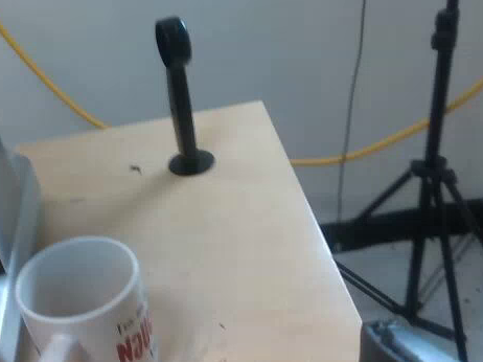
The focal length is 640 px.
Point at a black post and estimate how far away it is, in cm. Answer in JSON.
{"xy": [180, 90], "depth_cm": 62.3}
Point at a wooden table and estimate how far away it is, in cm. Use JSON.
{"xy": [258, 247], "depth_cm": 55.7}
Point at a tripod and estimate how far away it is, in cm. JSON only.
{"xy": [436, 184], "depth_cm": 121.3}
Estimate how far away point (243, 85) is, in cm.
126.9
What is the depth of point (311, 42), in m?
1.224
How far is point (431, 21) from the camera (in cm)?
121.7
